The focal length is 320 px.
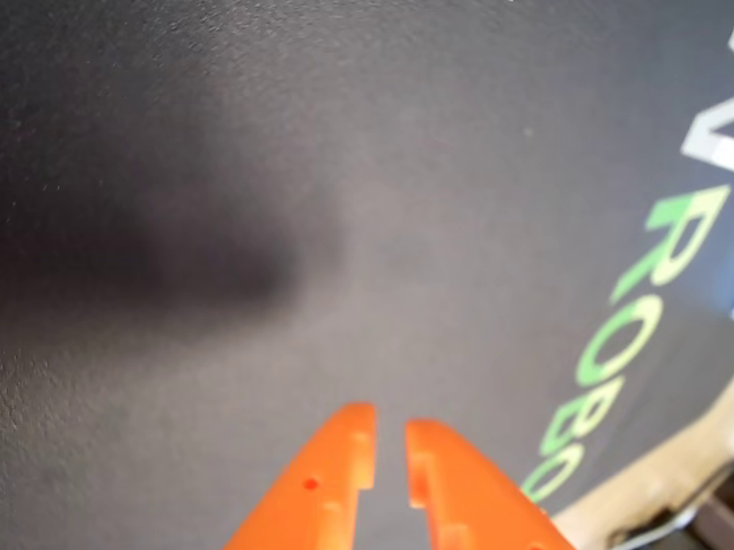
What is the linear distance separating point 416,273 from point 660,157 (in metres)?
0.198

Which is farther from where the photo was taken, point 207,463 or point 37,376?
point 207,463

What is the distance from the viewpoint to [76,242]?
100 millimetres

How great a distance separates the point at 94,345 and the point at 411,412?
6.96 inches

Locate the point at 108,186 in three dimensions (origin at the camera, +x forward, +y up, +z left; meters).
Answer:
(0.098, 0.027, 0.078)

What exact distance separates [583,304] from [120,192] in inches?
11.78

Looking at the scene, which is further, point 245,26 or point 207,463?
point 207,463

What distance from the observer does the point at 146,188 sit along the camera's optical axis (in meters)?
0.102

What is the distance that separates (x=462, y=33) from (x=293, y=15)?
6.6 centimetres

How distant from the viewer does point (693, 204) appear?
0.268 m

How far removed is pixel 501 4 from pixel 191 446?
232mm

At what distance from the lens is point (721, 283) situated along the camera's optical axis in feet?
1.207

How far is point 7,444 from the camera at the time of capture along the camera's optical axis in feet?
0.369

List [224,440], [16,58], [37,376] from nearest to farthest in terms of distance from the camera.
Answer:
[16,58]
[37,376]
[224,440]

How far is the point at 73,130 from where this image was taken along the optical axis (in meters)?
0.089

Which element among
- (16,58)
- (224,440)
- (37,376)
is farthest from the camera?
(224,440)

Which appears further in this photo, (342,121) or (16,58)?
(342,121)

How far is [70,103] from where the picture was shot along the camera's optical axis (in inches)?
3.43

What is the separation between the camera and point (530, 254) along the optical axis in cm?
20.3

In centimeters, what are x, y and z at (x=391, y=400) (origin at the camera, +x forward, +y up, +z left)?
(20.1, -8.0, -1.5)

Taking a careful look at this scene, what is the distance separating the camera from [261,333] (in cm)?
14.2

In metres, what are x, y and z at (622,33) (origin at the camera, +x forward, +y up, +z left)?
(0.163, 0.120, -0.127)
